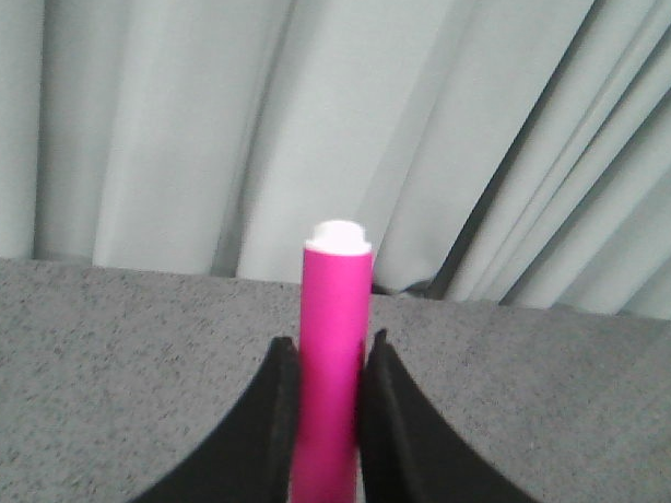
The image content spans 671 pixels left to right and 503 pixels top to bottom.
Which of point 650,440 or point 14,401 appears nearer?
point 14,401

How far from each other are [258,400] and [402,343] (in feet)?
1.33

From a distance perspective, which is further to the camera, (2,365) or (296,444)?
(2,365)

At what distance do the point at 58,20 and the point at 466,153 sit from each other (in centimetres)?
32.9

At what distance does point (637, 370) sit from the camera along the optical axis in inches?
23.65

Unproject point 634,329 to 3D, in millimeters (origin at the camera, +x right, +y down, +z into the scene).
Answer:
(367, 95, 674)

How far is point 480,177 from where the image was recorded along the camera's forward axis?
50.0cm

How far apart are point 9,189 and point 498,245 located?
42.4 cm

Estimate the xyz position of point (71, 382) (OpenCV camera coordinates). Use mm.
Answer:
(-161, 79, 335)

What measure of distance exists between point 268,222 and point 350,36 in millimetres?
161

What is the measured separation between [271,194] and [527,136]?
0.24m

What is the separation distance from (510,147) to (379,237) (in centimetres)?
15.3

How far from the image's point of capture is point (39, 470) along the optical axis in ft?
0.96

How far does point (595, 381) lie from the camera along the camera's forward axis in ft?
1.81

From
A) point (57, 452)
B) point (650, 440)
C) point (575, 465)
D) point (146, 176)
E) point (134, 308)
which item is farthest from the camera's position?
point (650, 440)

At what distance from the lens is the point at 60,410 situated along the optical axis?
0.32 m

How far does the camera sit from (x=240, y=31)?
0.33m

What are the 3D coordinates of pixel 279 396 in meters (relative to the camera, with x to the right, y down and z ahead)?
(-0.009, 0.023, 0.088)

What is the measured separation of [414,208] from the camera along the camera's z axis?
1.685 feet

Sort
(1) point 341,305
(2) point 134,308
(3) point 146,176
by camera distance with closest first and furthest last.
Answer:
(1) point 341,305
(3) point 146,176
(2) point 134,308

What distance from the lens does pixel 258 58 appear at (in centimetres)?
35.7

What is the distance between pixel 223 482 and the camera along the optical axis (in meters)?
0.07
